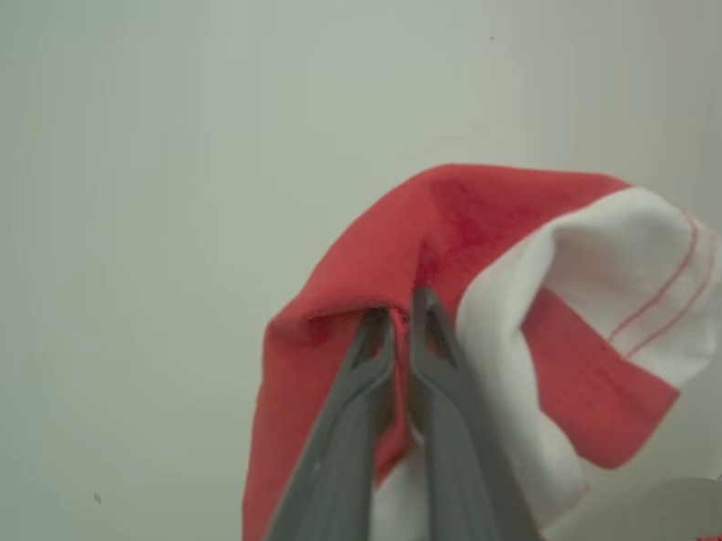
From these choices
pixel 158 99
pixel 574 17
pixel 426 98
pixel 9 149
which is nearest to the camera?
pixel 9 149

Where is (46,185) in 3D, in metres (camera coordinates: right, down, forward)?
(-0.239, -0.065, 0.358)

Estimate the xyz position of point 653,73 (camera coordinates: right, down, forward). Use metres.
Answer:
(0.457, -0.308, 0.662)

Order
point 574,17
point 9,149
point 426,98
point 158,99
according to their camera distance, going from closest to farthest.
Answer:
1. point 9,149
2. point 158,99
3. point 426,98
4. point 574,17

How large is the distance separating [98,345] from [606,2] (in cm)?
75.2

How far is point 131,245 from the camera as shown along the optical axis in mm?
388

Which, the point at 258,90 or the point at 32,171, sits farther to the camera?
the point at 258,90

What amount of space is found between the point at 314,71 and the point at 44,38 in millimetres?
216

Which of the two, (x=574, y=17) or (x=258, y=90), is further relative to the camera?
(x=574, y=17)

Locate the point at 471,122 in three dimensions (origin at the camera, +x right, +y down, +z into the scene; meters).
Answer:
(0.132, -0.175, 0.523)

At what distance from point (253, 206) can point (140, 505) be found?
0.28 meters

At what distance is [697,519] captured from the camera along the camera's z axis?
54.5 centimetres

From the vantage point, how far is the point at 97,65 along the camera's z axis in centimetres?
36.8

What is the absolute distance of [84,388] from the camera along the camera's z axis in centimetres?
37.3

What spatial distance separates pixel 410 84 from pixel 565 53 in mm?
252

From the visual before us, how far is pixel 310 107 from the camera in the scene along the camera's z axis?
44.8 centimetres

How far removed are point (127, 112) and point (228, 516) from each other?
37.2 cm

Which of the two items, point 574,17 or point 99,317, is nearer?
point 99,317

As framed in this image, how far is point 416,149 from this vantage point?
498mm

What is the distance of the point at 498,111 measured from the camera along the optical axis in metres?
0.54

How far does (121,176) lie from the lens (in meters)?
0.38

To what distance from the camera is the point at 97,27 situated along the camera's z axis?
36.6 centimetres

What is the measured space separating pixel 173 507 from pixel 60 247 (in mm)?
244
